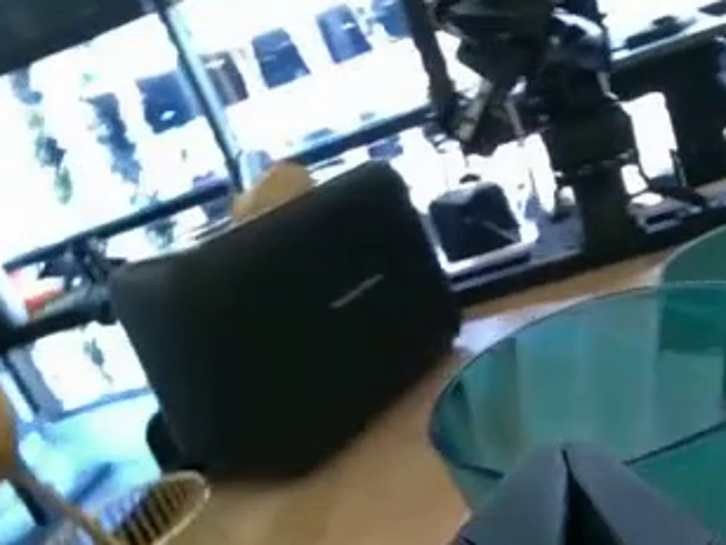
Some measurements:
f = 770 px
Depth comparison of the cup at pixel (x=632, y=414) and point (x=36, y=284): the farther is point (x=36, y=284).
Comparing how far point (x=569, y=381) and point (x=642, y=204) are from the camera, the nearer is point (x=569, y=381).
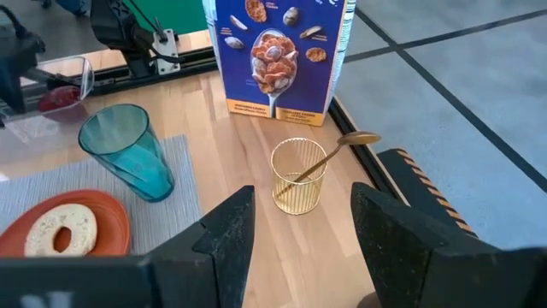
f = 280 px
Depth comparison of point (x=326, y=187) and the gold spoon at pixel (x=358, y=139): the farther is point (x=326, y=187).
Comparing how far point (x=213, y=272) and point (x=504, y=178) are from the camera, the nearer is point (x=213, y=272).
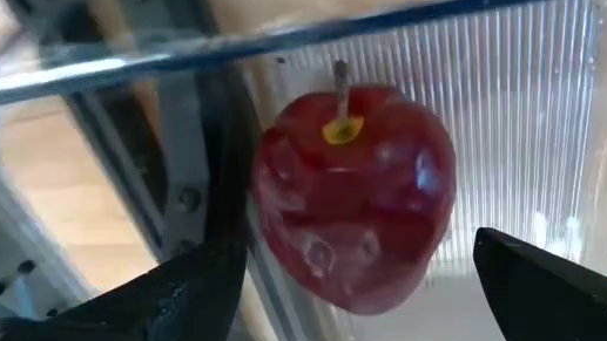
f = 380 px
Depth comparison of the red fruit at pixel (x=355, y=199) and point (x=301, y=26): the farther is point (x=301, y=26).
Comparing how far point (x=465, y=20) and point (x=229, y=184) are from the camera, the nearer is point (x=465, y=20).
